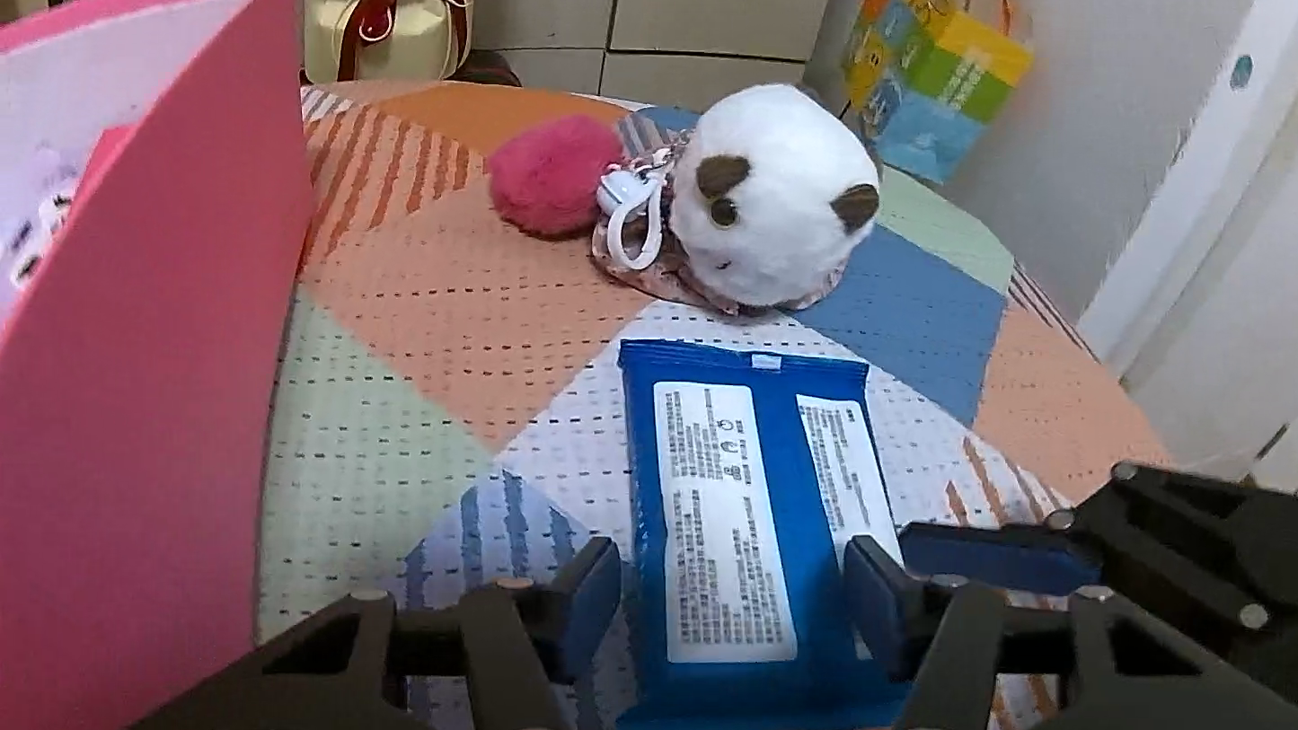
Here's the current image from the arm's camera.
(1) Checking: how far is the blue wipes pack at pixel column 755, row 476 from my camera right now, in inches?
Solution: 7.0
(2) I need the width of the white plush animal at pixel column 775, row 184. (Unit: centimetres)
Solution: 6.5
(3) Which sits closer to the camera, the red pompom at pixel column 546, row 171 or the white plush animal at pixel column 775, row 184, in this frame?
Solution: white plush animal
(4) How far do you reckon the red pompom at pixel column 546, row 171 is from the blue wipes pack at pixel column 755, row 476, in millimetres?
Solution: 149
